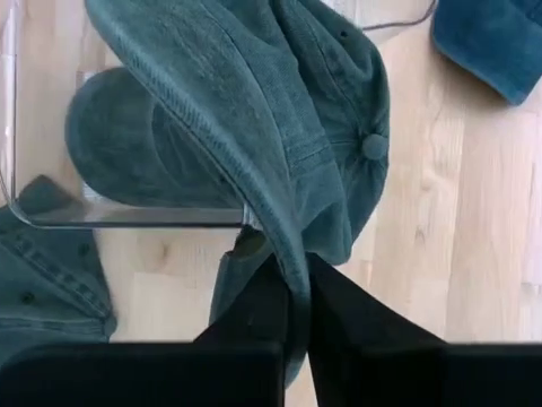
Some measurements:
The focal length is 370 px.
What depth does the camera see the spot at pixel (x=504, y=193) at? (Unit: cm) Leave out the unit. 42.2
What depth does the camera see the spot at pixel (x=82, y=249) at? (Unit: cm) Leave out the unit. 30.3
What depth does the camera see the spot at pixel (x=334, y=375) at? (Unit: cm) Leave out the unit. 6.9
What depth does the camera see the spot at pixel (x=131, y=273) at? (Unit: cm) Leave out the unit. 32.6
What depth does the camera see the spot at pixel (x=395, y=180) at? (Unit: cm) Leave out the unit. 39.2
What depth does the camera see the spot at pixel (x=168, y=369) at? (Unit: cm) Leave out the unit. 3.4
